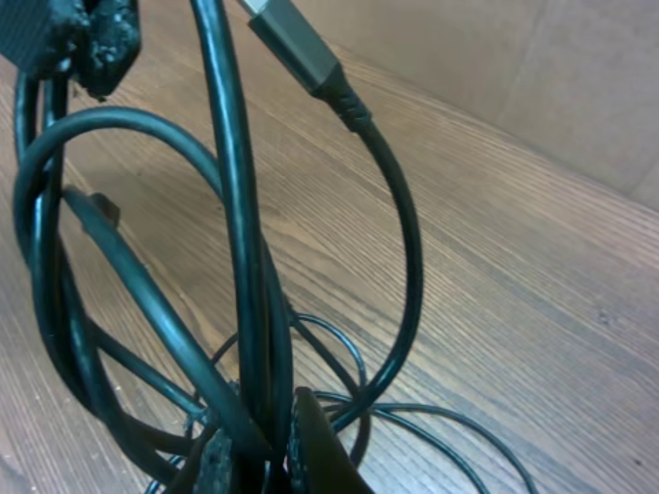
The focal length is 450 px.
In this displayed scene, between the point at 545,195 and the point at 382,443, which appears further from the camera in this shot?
the point at 545,195

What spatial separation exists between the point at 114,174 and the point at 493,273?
0.39m

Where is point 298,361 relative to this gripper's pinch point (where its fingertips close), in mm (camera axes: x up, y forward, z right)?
(-53, 247, -14)

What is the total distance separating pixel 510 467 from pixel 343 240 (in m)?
0.21

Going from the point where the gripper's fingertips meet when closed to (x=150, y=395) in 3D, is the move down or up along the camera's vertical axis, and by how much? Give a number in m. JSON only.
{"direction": "down", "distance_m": 0.077}

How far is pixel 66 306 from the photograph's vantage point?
3.80 inches

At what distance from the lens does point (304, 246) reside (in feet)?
1.34

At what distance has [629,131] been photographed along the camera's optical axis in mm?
422

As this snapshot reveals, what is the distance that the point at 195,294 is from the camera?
1.225 ft

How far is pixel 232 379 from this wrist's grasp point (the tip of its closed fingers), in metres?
0.25

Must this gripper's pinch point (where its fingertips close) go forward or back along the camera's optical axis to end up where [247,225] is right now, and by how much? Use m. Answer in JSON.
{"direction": "back", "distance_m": 0.018}

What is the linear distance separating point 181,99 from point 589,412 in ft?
1.70

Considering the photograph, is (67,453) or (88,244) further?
(88,244)

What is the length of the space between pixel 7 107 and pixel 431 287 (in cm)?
55.9

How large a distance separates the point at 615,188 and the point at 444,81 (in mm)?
209

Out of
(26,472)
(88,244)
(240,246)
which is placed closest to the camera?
(240,246)

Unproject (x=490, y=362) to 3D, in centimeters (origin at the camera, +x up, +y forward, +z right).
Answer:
(-8.7, 34.8, 12.0)

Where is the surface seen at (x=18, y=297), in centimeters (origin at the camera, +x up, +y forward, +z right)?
(-4.5, 36.6, -27.5)

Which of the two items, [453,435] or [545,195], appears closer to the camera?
[453,435]

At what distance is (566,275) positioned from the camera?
0.40m

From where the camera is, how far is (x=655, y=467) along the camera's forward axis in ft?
1.02

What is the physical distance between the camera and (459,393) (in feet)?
1.09

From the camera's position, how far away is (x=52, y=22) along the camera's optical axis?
7.0 cm

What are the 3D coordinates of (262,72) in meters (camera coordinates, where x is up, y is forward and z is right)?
(0.229, 0.575, -0.088)

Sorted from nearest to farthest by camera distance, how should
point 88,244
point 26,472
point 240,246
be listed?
point 240,246
point 26,472
point 88,244

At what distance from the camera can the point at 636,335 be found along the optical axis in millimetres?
366

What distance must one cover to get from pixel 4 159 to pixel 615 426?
624 millimetres
